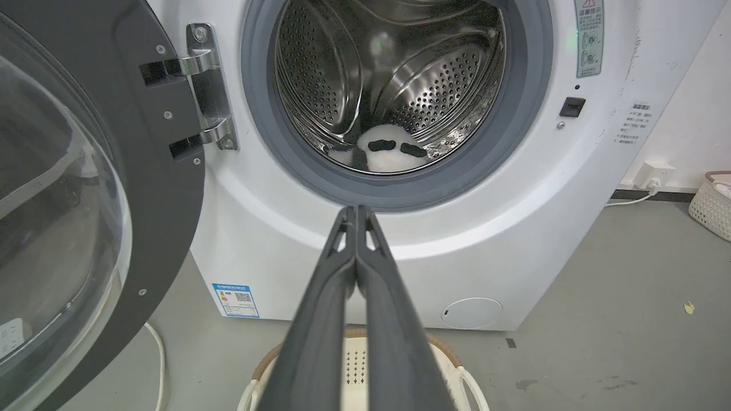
> Can you tell if pixel (x=80, y=251) is closer to the camera than pixel (x=284, y=301)?
(A) No
(B) Yes
B
> Estimate the true distance between pixel (x=80, y=251) and pixel (x=284, y=301).
(A) 0.335 m
(B) 0.191 m
A
> Can you tell how far pixel (x=237, y=87) is from the camera?
(A) 0.320 m
(B) 0.107 m
(C) 0.185 m
(D) 0.552 m
A
> distance from camera to pixel (x=81, y=184)?
(A) 0.147 m
(B) 0.227 m
(C) 0.096 m
(D) 0.062 m
B
